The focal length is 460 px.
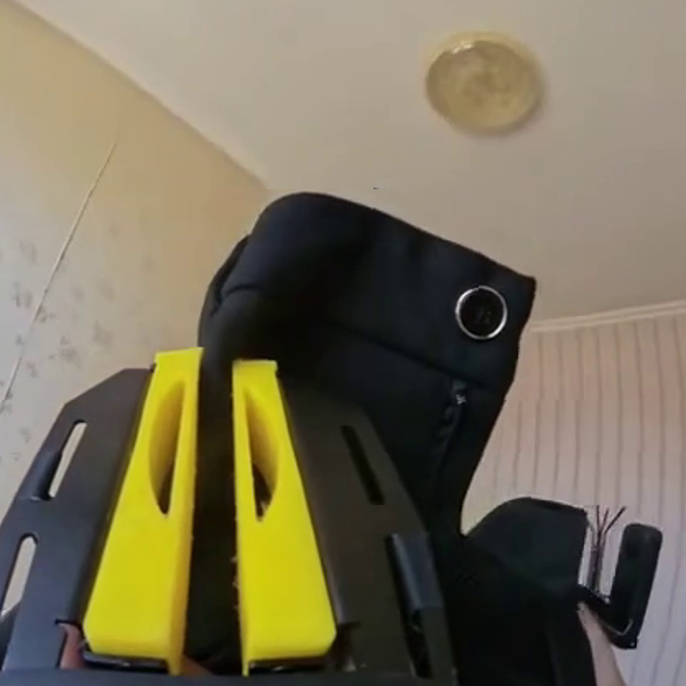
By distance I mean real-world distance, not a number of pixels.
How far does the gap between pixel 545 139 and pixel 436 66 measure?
1.668ft

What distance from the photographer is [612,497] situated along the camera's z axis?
2.183 m

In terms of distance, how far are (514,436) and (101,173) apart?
248.2 cm

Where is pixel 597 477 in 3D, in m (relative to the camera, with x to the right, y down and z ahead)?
(1.381, 0.673, 2.278)

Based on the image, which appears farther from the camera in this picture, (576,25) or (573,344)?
(573,344)

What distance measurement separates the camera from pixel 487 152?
68.67 inches

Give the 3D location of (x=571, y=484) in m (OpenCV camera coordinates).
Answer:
(1.255, 0.720, 2.337)

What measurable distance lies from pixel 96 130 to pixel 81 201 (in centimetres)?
29.2

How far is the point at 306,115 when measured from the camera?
5.518ft

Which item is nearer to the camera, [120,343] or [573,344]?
[120,343]

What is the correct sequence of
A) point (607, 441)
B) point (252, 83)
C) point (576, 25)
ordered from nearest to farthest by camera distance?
point (576, 25) < point (252, 83) < point (607, 441)

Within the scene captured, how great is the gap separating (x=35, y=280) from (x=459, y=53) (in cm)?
154.4

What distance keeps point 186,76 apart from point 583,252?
1915 mm

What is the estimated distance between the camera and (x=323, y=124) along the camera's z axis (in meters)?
1.713

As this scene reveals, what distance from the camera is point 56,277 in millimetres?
1205

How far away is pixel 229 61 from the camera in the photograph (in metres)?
1.477

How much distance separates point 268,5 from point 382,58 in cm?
41.5

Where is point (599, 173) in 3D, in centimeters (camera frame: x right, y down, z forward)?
(107.1, -67.2, 173.0)

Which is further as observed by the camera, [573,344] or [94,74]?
[573,344]

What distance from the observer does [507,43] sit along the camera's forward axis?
134.6 cm

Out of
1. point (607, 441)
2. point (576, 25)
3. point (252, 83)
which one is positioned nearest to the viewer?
point (576, 25)

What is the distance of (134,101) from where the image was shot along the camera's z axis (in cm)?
150.6

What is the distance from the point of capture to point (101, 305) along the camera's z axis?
1.318 meters
